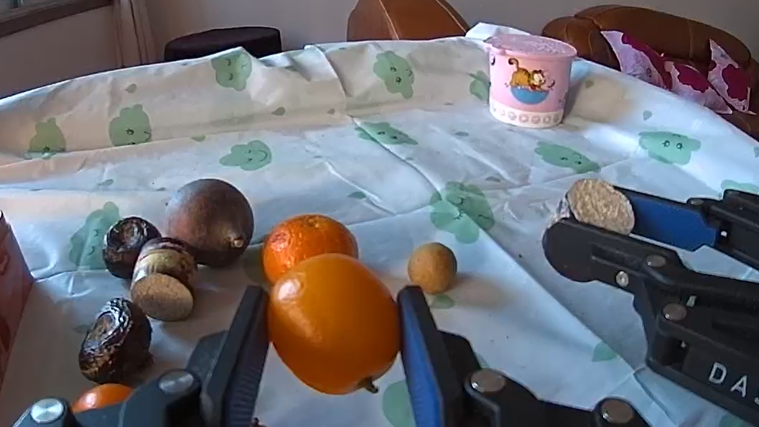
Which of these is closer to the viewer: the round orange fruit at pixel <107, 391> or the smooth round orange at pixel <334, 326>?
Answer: smooth round orange
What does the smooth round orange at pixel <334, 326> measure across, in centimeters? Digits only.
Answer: 3.2
